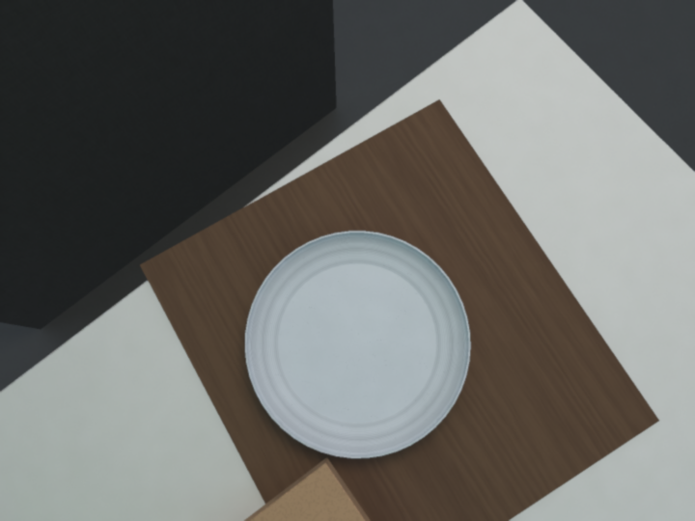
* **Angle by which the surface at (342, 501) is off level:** 0 deg
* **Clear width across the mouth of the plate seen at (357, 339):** 7.7 inches
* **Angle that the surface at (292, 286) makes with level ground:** 16 deg
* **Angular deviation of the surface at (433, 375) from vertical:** 76 deg
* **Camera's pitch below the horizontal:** 78 deg
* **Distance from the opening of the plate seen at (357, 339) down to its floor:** 0.6 inches
